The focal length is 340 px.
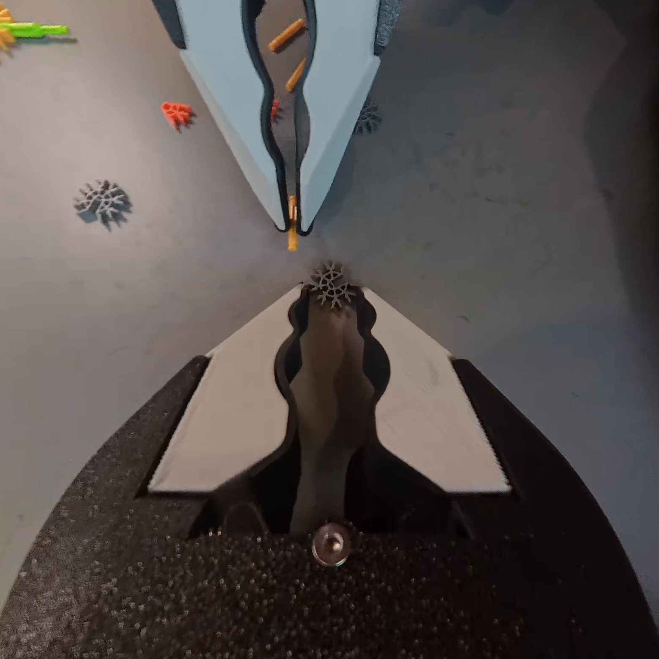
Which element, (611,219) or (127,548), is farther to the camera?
(611,219)

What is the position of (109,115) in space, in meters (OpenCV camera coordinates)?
(-0.113, -0.110, 0.179)

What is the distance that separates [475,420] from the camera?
77mm

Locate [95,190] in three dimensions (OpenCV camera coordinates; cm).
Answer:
(-11.1, -6.6, 16.6)

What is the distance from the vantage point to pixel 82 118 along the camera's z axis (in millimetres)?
178

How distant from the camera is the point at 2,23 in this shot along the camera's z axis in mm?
186

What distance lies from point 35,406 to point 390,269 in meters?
0.16

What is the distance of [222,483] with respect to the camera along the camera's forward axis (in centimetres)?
6.5

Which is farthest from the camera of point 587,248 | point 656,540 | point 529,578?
point 587,248

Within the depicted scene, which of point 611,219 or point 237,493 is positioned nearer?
point 237,493

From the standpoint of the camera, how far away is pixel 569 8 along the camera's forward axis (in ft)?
0.66

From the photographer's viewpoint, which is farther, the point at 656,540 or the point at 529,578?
the point at 656,540

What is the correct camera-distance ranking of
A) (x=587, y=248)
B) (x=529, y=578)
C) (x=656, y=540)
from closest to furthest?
(x=529, y=578) < (x=656, y=540) < (x=587, y=248)

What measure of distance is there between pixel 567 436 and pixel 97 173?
248 mm

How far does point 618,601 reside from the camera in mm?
49

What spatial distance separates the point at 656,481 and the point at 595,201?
0.431ft

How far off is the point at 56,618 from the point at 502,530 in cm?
6.8

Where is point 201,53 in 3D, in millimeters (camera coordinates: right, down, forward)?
(-39, -86, 107)

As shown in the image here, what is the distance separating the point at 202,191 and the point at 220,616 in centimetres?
16.9

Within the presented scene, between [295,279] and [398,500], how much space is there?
0.353ft

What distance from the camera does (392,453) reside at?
7.0 cm

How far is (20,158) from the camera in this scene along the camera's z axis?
0.17m

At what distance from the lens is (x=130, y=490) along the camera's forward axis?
6.4 centimetres
